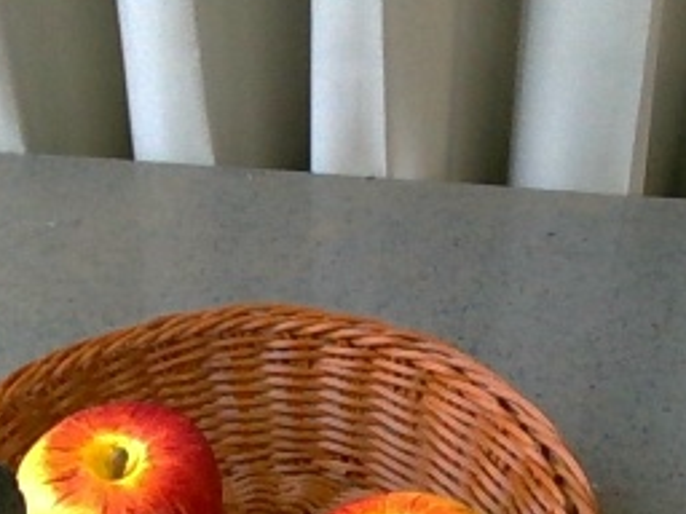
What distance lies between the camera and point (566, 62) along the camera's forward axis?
2.083 feet

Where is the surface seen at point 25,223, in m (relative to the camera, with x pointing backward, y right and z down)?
(-0.645, -0.191, -0.020)

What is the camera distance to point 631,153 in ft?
2.161

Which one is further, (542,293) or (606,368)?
(542,293)

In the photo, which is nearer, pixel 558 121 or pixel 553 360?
pixel 553 360

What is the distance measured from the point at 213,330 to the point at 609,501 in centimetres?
18.0

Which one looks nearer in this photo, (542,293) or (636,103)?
(542,293)

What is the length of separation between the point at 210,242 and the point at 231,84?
10.9 centimetres

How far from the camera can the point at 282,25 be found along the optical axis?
67.2 cm

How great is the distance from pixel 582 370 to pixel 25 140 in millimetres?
400

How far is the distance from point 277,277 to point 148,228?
97 mm

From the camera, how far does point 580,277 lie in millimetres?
602

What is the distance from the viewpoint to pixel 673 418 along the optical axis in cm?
49.4

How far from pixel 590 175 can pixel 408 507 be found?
40.3 cm

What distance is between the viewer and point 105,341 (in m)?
0.422

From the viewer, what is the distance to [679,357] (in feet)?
1.758

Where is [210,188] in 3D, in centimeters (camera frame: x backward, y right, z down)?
(-68.9, -8.5, -4.4)

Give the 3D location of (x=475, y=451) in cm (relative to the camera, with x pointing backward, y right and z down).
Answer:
(-38.9, 4.9, 7.1)

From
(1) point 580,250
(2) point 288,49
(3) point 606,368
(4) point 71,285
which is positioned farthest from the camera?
(2) point 288,49

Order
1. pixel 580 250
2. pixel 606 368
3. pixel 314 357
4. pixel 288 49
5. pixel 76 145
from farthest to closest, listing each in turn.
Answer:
pixel 76 145, pixel 288 49, pixel 580 250, pixel 606 368, pixel 314 357

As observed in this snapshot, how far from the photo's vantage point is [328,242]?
62.9 centimetres

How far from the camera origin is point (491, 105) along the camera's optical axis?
68.1 centimetres

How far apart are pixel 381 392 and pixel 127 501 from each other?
0.120 meters
